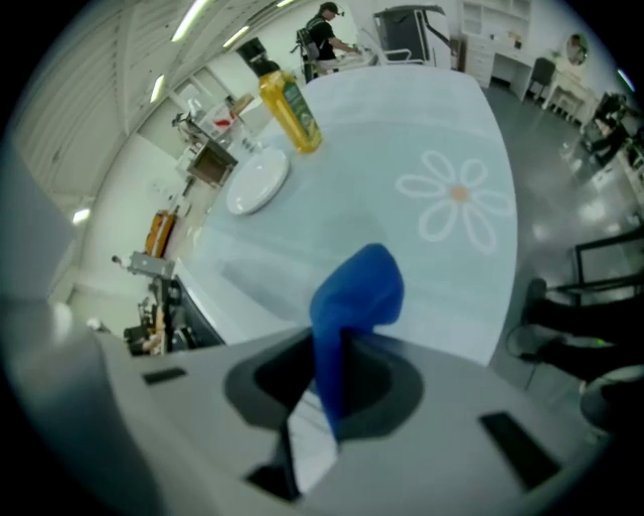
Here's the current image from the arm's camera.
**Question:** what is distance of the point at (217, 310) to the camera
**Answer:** 22.5cm.

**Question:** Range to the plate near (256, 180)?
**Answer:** 24.6cm.

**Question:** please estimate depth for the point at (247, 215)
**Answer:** 25.3cm.

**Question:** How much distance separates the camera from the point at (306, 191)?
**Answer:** 21.6cm.

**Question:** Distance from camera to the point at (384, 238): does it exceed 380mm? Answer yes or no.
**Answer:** No.

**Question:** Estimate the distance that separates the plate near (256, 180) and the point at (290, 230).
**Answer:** 13.3cm.

